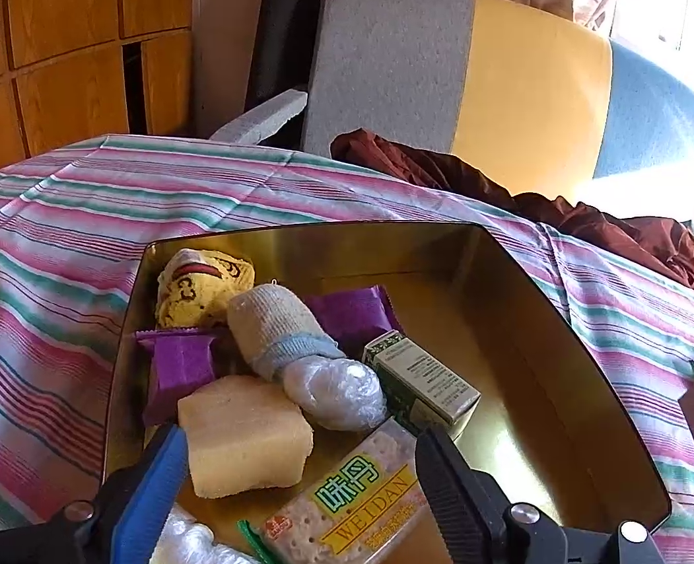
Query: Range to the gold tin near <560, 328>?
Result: 0.249 m.
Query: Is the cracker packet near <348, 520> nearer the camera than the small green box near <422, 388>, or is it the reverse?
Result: The cracker packet.
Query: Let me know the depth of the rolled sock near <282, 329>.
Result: 0.220 m.
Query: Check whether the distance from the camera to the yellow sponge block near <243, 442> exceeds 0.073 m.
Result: Yes.
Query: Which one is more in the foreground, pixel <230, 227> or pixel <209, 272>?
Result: Pixel <209, 272>.
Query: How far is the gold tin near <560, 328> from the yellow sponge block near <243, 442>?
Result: 0.215 m.
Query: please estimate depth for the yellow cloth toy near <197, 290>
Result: 0.243 m.
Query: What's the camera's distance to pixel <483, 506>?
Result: 0.074 m.
